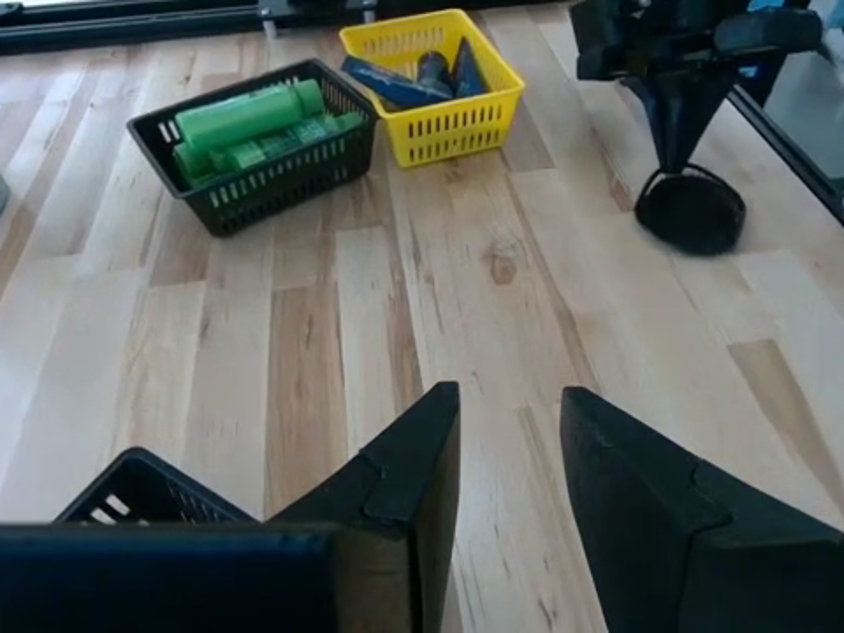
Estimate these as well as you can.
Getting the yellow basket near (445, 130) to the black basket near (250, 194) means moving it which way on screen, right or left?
left

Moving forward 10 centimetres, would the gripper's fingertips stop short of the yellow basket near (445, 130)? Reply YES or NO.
YES

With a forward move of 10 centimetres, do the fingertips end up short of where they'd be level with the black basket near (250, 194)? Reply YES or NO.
YES

